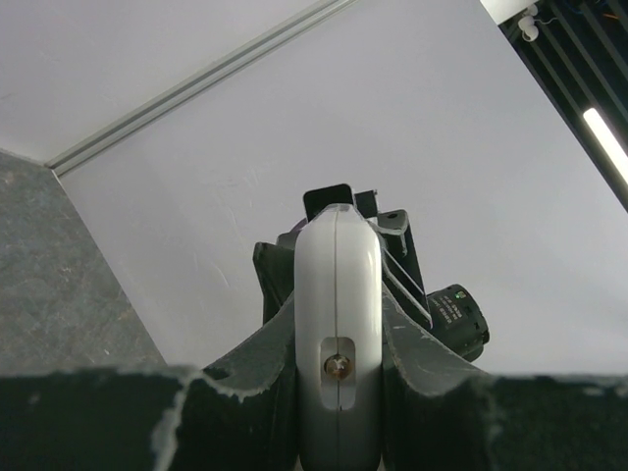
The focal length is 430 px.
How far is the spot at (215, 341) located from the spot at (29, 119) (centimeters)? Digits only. 50.1
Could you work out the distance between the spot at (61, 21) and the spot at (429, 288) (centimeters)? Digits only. 73.4
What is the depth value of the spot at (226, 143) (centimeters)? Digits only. 87.8
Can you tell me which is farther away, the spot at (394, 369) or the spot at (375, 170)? spot at (375, 170)
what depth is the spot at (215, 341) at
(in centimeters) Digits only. 84.8
